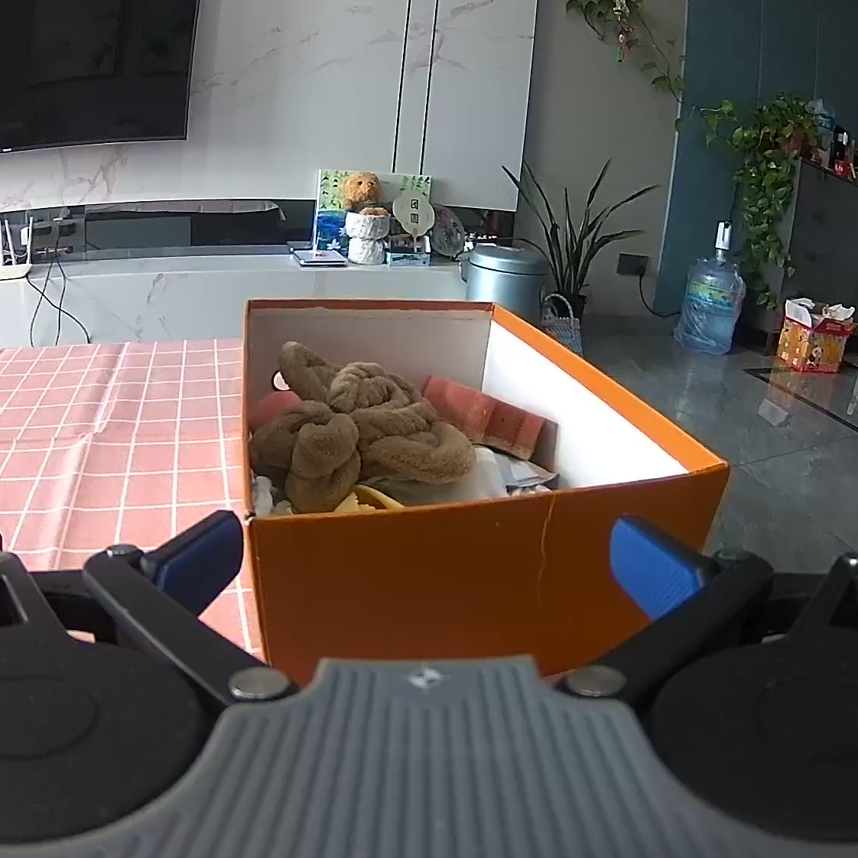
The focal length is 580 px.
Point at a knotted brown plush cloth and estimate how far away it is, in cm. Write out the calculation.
Pixel: (359, 423)
Opposite edges: (276, 418), (458, 478)
Apparent size = √((458 - 276)² + (478 - 418)²) = 192 px
Real size ≈ 10.7 cm
Depth = focal length × real size / apparent size = 580 × 10.7 / 192 = 32.3 cm
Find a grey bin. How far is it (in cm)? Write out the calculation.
Pixel: (504, 274)
Opposite edges: (461, 275), (542, 288)
Apparent size = √((542 - 461)² + (288 - 275)²) = 82 px
Real size ≈ 24.8 cm
Depth = focal length × real size / apparent size = 580 × 24.8 / 82 = 175.4 cm
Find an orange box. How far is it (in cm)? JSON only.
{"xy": [499, 575], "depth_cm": 21.4}
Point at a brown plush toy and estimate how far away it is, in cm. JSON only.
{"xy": [359, 189], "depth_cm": 173.0}
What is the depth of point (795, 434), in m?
1.584
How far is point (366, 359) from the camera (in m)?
0.472
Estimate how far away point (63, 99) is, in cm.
130.5
